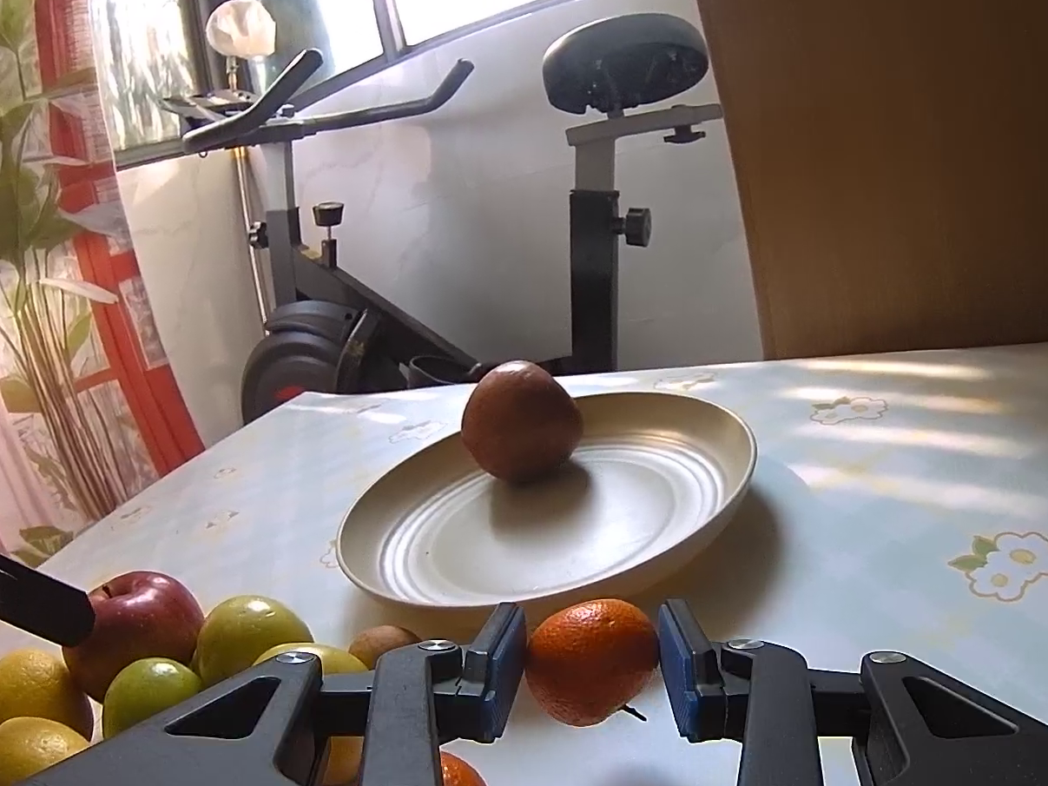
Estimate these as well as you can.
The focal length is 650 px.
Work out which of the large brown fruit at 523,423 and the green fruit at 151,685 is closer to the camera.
The green fruit is closer to the camera.

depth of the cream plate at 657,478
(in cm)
The depth is 31.1 cm.

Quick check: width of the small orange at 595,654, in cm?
Looks like 3.1 cm.

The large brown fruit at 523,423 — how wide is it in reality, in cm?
I'd estimate 6.0 cm.

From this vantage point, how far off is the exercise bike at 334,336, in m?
Approximately 1.022 m.

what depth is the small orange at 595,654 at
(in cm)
13.2 cm.

